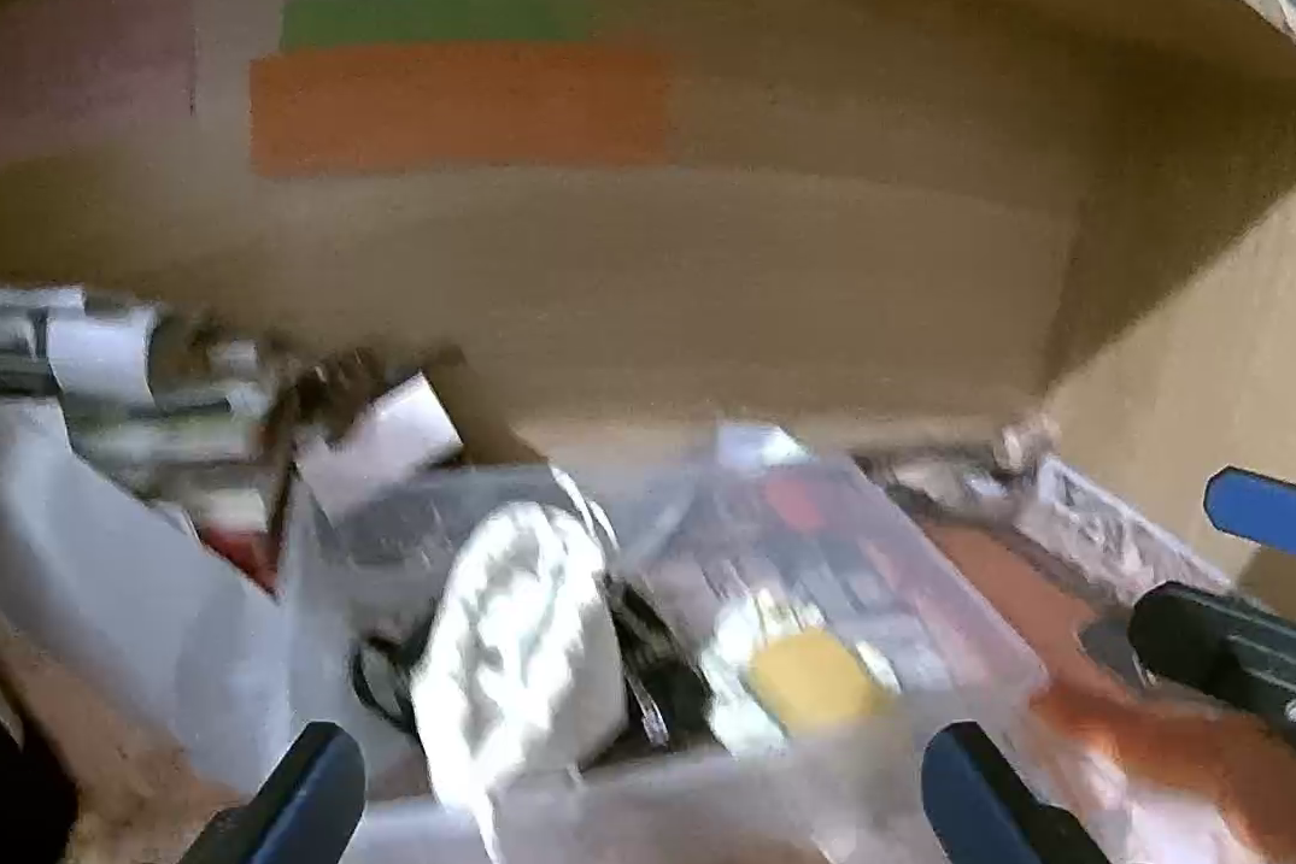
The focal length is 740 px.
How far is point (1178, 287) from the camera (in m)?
0.365
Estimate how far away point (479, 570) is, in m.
0.218
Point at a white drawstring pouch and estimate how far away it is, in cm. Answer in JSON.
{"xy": [520, 676], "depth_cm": 20.1}
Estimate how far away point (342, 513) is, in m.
0.312
